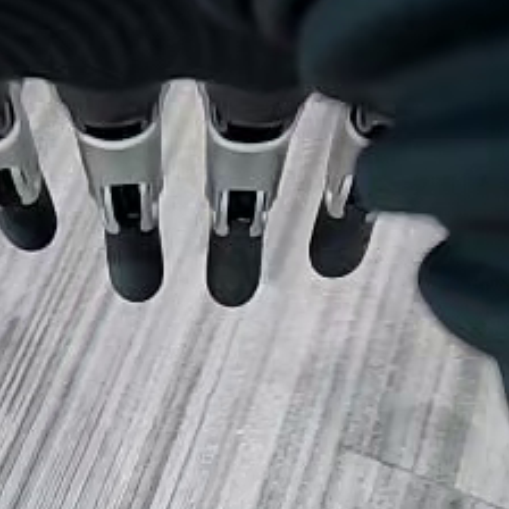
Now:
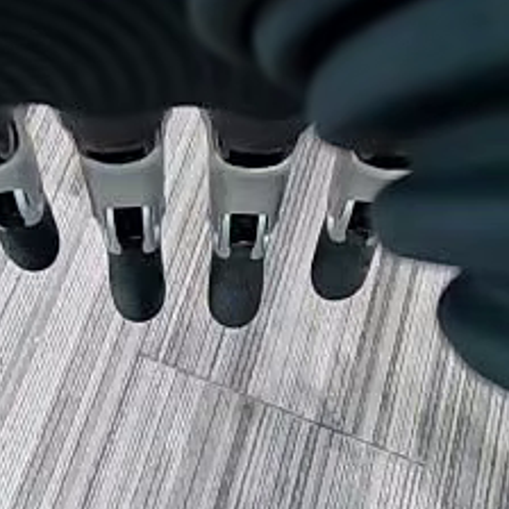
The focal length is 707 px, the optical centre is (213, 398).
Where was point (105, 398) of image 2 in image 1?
[309, 492]
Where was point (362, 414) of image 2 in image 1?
out of view
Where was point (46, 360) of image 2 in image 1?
[250, 453]
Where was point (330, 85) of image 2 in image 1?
on the gripper
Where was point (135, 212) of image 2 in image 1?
on the gripper
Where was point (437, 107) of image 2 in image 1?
on the gripper
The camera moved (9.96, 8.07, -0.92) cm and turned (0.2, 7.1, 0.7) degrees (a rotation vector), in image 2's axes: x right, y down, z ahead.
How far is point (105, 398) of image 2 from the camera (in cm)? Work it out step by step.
Same point in image 1: (309, 492)
Lens distortion: small
Corrected for the turn = (309, 492) rotated by (-0.2, -7.1, -0.7) degrees = (222, 493)
Shift in x = 222 − 105 = 117 px
Pixels from centre = 222 − 213 = 9 px
Depth = (focal length × move right − pixels from centre × move ahead) ÷ shift = (707 × 9.96 − 9 × (-0.92)) ÷ 117 = (7041.72 − (-8.28)) ÷ 117 = 7050 ÷ 117 = 60.3 cm
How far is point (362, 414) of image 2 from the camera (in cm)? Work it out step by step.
Same point in image 1: out of view, so can't triangulate
Estimated depth ≈ 66.2 cm
